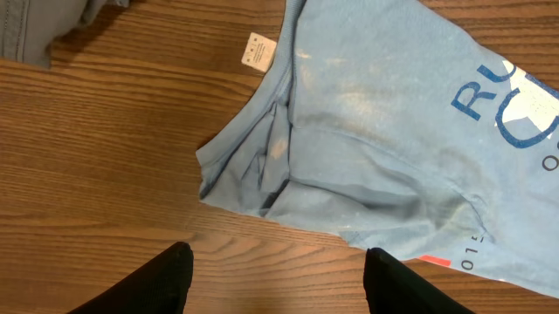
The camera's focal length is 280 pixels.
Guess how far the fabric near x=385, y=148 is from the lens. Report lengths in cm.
I'd say 26.5 centimeters.
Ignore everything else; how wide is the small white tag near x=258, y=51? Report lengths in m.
Around 0.024 meters across.
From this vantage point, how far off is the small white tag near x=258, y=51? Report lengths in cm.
24.0 centimeters.
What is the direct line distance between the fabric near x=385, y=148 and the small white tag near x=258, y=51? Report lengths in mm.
The distance is about 144 millimeters.
